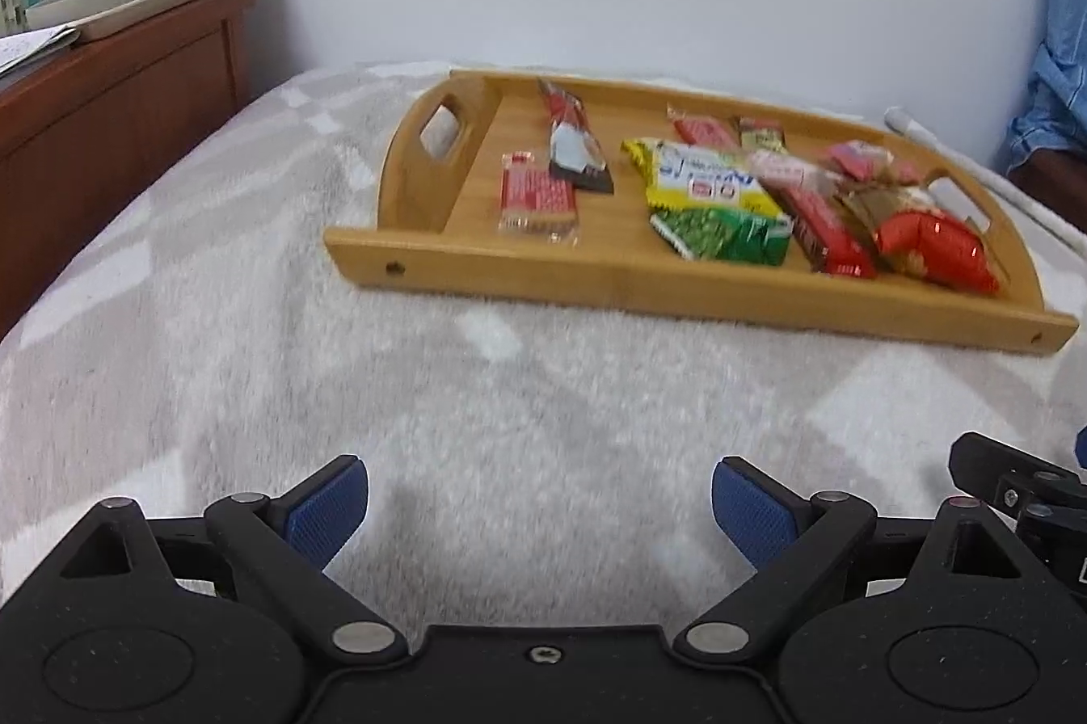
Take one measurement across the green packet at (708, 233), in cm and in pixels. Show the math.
Actual span ≈ 6.3 cm
Endpoints: (655, 229), (790, 240)
Span in the image = √((790 - 655)² + (240 - 229)²) = 135 px
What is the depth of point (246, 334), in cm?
23.4
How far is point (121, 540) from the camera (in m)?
0.077
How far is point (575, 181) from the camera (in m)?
0.314
